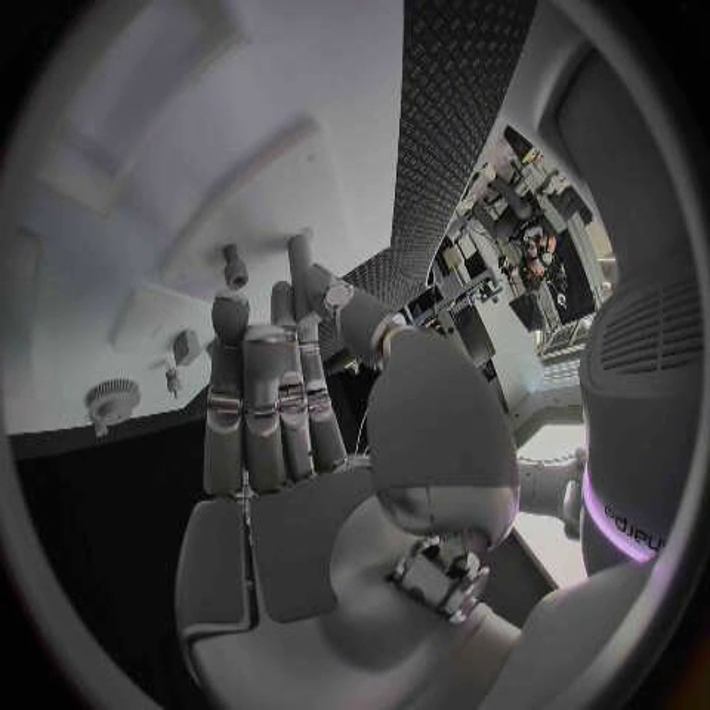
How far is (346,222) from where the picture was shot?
15.4 centimetres

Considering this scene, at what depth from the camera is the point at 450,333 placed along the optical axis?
1158mm

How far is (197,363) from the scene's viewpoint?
19.3 centimetres

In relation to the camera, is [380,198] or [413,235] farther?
[413,235]

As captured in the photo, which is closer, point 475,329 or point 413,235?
point 413,235

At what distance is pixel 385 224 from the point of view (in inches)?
7.30

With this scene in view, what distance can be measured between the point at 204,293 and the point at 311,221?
89mm

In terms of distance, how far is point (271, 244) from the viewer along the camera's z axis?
0.404 feet

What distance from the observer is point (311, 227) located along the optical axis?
13.4 cm

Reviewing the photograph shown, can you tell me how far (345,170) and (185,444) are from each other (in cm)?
55.1

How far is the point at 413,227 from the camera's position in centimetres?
22.6

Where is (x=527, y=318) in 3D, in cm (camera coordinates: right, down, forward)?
(282.6, -44.2, 238.1)

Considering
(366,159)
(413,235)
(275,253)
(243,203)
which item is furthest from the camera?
(413,235)

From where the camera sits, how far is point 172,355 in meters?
0.147

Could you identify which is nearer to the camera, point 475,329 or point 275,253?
point 275,253

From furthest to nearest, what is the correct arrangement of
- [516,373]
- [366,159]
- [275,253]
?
[516,373], [275,253], [366,159]

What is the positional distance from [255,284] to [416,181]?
0.164 m

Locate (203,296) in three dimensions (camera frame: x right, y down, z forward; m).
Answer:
(-0.109, -0.034, 0.121)

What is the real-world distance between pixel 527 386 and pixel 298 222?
450.8cm

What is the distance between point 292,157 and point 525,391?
179.20 inches

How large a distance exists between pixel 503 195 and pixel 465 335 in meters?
1.851

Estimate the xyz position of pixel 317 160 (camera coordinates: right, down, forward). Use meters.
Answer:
(-0.018, -0.087, 0.091)

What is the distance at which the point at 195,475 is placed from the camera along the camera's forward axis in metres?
0.364
